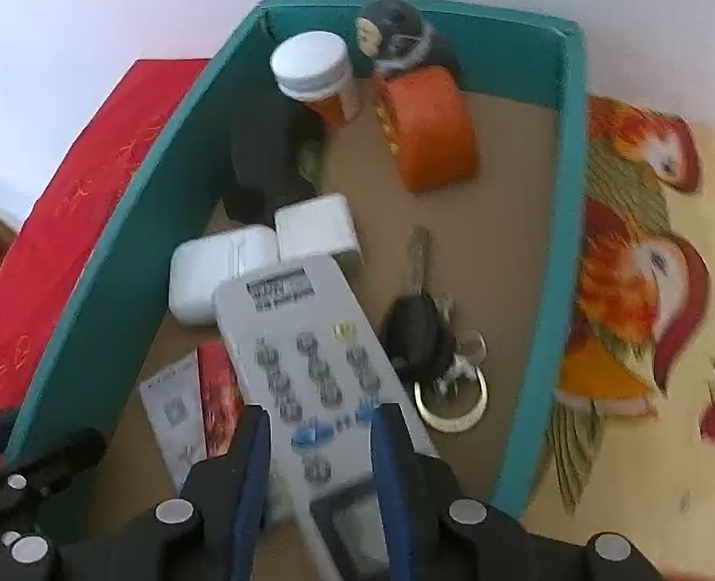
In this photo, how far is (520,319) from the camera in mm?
195

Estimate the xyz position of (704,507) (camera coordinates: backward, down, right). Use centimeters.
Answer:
(-15.5, 9.1, 15.1)

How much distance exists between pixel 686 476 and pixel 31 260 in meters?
0.389

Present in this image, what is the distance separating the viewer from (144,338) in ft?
0.713

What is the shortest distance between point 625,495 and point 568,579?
0.437 ft

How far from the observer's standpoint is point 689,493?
159mm

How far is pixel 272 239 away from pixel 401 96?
0.279 feet

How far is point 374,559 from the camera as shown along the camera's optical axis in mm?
130

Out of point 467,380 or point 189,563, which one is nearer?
point 189,563

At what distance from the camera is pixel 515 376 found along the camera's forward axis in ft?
0.612

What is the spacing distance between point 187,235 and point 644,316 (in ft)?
0.725

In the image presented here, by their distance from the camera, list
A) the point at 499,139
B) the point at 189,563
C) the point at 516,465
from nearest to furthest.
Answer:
the point at 189,563
the point at 516,465
the point at 499,139

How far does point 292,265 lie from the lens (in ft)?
0.617

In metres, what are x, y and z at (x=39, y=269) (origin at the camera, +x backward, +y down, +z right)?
(-0.272, -0.014, -0.208)

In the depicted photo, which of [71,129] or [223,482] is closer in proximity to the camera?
[223,482]

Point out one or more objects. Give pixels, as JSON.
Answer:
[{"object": "grey-white rectangular remote control", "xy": [314, 371]}, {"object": "ring", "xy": [481, 410]}]

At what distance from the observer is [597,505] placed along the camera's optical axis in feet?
0.548

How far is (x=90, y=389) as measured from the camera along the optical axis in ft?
0.632
